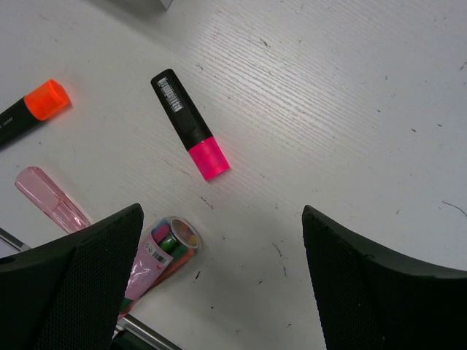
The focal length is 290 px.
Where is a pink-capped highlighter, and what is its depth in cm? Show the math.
Pixel: (33, 182)
Edges: (42, 211), (62, 191)
Size in the image = sqrt((62 - 42)^2 + (211 - 191)^2) = 28 px
Actual size: about 2.7 cm
Distance = focal length * actual size / size in the image = 290 * 2.7 / 28 = 28.0 cm
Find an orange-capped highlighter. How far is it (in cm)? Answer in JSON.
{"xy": [49, 98], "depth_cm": 26.2}
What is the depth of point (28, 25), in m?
0.273
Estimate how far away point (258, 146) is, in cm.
26.3
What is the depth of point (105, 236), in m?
0.107
